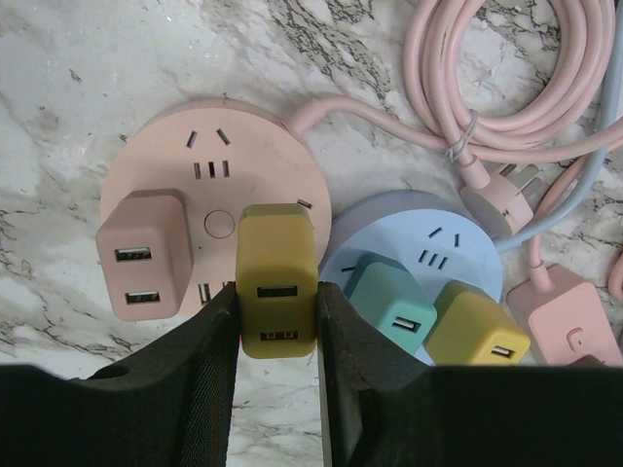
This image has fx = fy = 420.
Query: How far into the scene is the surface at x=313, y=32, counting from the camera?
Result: About 19.9 centimetres from the camera.
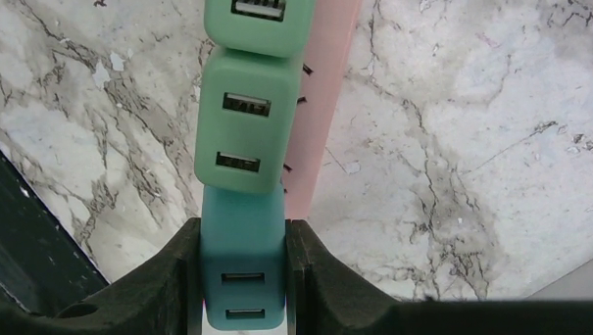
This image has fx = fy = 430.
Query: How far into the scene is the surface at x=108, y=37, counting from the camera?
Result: About 17.6 centimetres from the camera.
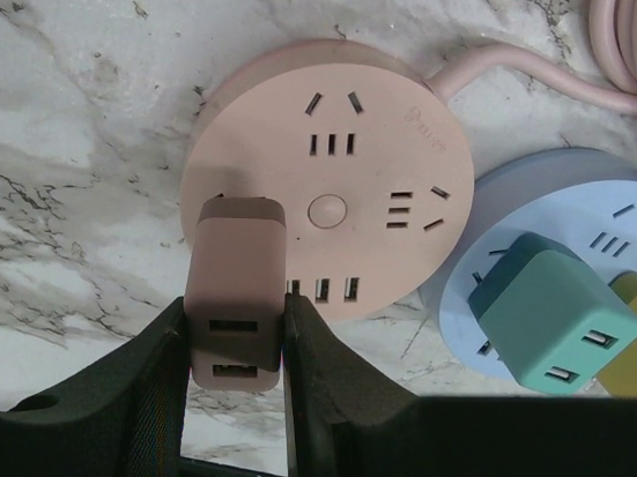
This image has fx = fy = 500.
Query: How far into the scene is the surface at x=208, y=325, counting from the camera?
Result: About 12.6 centimetres from the camera.
